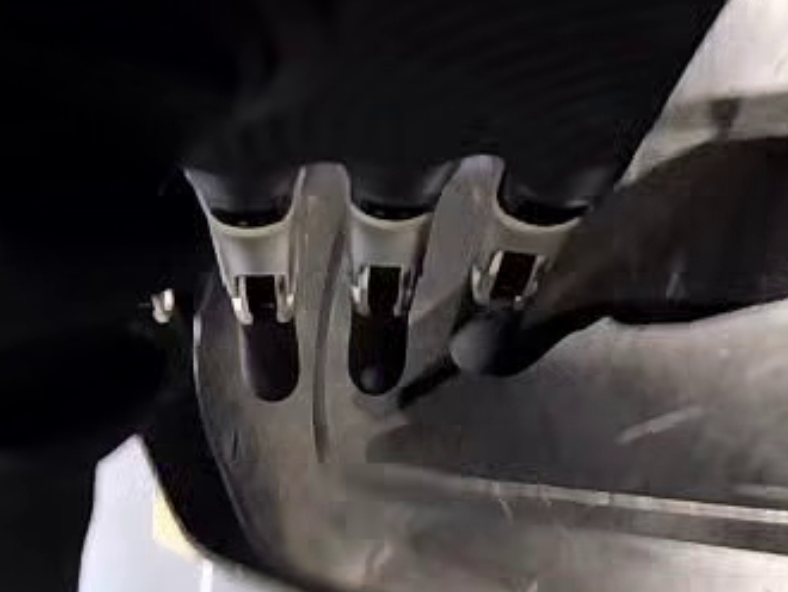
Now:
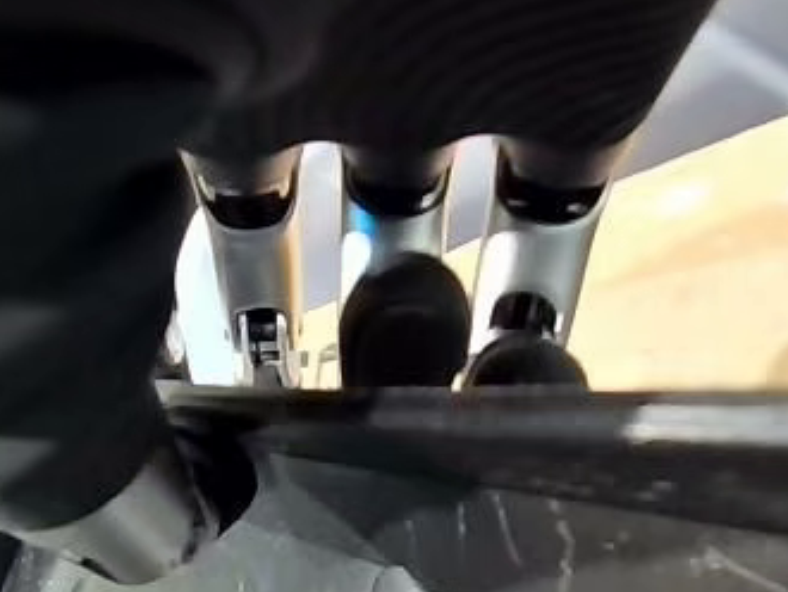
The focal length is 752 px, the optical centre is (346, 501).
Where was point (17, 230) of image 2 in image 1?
on the gripper
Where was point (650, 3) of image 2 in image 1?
on the gripper
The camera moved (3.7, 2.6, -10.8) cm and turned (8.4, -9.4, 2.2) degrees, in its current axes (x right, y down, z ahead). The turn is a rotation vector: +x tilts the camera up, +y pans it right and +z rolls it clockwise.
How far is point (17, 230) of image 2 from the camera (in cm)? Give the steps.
Match in image 1: it moves with the camera, so can't triangulate
Estimated depth ≈ 5.1 cm
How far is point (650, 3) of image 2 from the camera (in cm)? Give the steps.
Match in image 1: it moves with the camera, so can't triangulate
Estimated depth ≈ 6.7 cm
